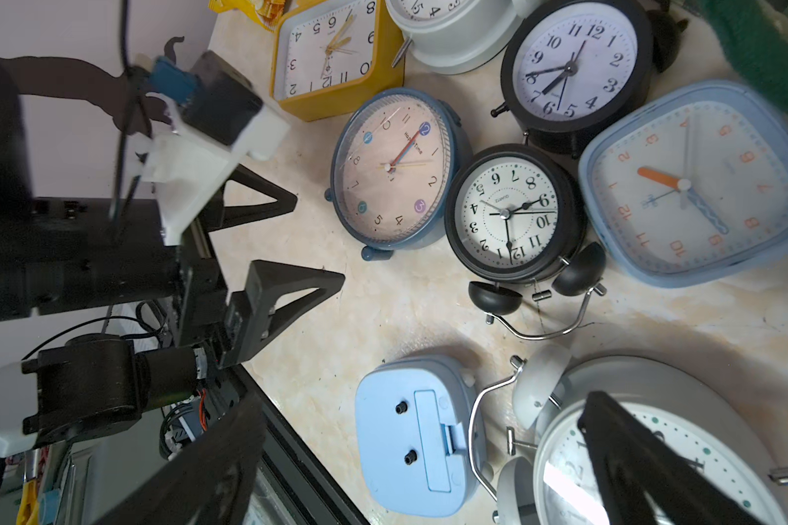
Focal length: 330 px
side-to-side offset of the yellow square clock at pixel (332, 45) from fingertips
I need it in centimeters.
It's 10 cm left.
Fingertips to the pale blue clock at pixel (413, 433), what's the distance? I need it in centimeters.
That's about 16 cm.
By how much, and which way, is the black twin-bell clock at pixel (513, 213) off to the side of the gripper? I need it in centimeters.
6 cm right, approximately.
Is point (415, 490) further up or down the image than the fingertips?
Point (415, 490) is further down in the image.
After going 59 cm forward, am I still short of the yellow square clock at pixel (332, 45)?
No
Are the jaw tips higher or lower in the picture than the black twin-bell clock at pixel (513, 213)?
In the picture, the jaw tips appear lower than the black twin-bell clock at pixel (513, 213).
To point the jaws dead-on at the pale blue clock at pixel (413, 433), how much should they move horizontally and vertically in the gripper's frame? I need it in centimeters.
The gripper should go 1 cm left and 14 cm down.
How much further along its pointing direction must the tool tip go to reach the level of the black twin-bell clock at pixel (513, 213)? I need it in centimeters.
Something like 13 cm.
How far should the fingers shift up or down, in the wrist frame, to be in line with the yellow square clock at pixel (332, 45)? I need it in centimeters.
Approximately 9 cm up.
